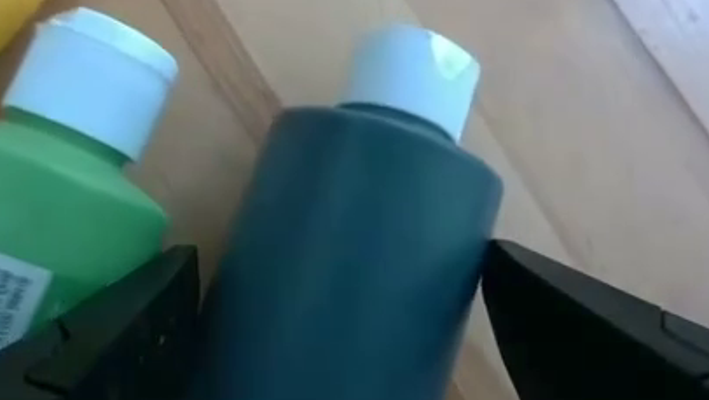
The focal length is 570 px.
Which of these is closer to the viewer: pixel [198, 371] or pixel [212, 103]?
a: pixel [198, 371]
b: pixel [212, 103]
Answer:
a
Can you measure pixel [301, 262] to pixel [210, 213]?
a: 10.9 centimetres
b: 5.0 centimetres
c: 23.8 centimetres
Answer:
b
How far from the camera would you say pixel [301, 262] is?
a: 9.3 centimetres
b: 6.6 centimetres
Answer:
a
please estimate depth for pixel [210, 213]
a: 6.3 centimetres
b: 13.5 centimetres
Answer:
b
Say the depth of pixel [110, 287].
a: 11.8 centimetres
b: 8.1 centimetres
c: 17.1 centimetres
d: 5.6 centimetres
Answer:
b
Give the depth of pixel [493, 379] relative to the camera.
a: 14.7 centimetres
b: 9.3 centimetres
Answer:
a
How far off is pixel [280, 173] from whoever took this picture?
a: 4.9 centimetres
b: 20.5 centimetres
c: 10.0 centimetres
d: 2.4 centimetres
Answer:
c
